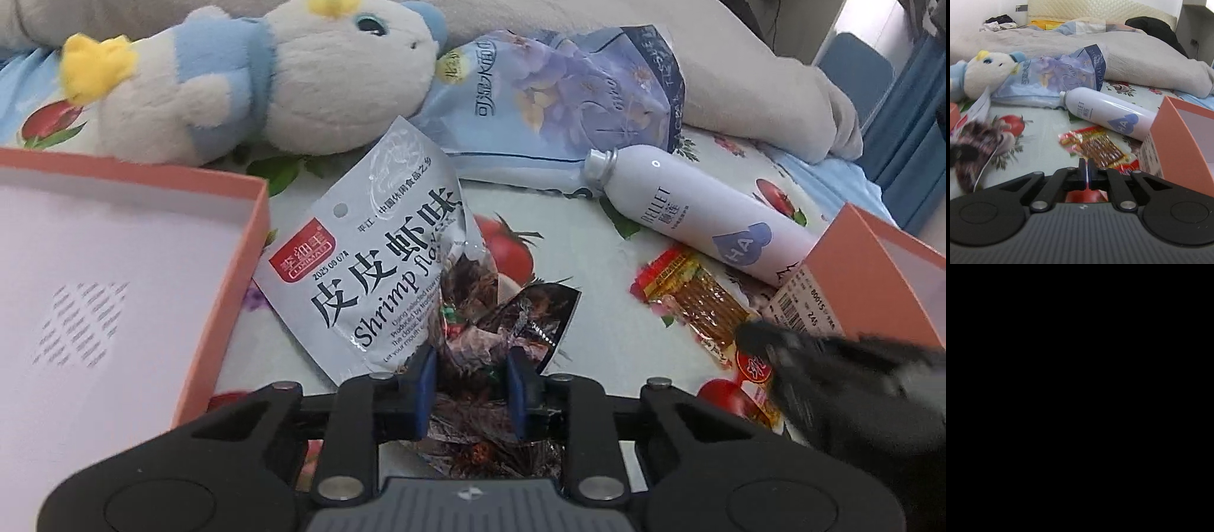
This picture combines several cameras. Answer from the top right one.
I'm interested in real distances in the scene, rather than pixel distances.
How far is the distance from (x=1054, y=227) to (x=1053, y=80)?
0.306 m

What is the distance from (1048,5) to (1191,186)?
75.76 inches

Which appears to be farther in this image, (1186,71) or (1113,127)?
(1186,71)

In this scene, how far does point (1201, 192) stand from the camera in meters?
0.080

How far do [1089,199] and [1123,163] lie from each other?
8.2cm

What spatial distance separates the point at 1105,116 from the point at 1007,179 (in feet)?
0.602

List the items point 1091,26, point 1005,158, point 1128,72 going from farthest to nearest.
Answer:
point 1091,26
point 1128,72
point 1005,158

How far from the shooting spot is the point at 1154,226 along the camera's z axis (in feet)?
0.132

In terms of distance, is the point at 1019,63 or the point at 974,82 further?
the point at 1019,63

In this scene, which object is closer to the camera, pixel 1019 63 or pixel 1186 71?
pixel 1019 63

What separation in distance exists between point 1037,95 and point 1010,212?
0.915 ft

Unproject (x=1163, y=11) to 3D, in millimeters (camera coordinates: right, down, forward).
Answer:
(972, -1433, 1165)

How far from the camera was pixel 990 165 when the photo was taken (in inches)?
7.42

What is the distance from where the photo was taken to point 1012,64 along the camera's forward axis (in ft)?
0.953

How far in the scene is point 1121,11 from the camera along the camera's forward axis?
1257 millimetres

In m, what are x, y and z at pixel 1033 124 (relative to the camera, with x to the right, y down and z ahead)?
(-0.087, -0.013, 0.264)

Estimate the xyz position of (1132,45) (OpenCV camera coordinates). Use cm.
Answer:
(21.2, -36.3, 53.6)

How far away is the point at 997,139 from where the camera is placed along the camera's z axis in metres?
0.196

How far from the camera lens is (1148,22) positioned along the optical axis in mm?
786

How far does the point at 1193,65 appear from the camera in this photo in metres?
0.514

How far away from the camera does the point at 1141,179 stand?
0.081 m

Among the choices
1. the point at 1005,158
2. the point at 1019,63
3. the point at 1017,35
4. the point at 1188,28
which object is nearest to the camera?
the point at 1005,158

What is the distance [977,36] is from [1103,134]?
0.630m
